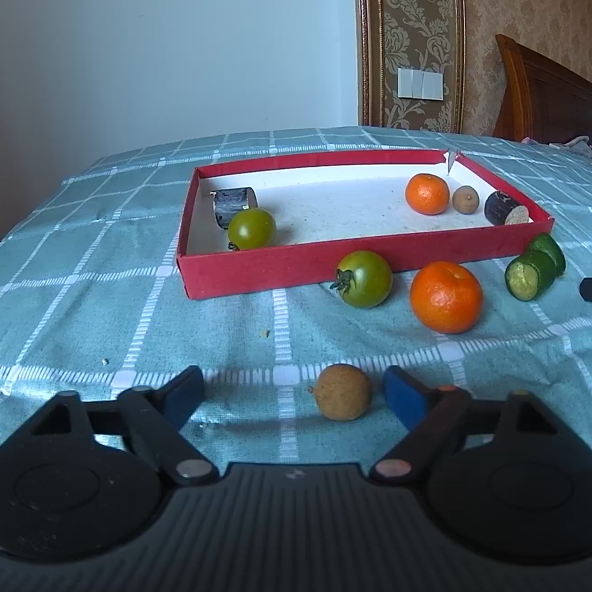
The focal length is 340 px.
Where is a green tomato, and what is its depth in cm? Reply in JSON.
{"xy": [252, 228], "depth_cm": 23.7}
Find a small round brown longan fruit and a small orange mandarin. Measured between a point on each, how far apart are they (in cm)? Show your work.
Small round brown longan fruit: pixel (343, 397), depth ≈ 13.6 cm
Small orange mandarin: pixel (426, 194), depth ≈ 29.1 cm
Difference across the image ≈ 16.8 cm
Depth difference = 29.1 - 13.6 = 15.5 cm
Straight-line distance = √(difference across the image² + depth difference²) = √(16.8² + 15.5²) = 22.9 cm
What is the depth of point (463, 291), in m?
0.17
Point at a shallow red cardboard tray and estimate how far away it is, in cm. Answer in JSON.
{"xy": [304, 269], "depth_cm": 21.6}
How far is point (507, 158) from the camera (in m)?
0.52
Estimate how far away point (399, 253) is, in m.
0.22
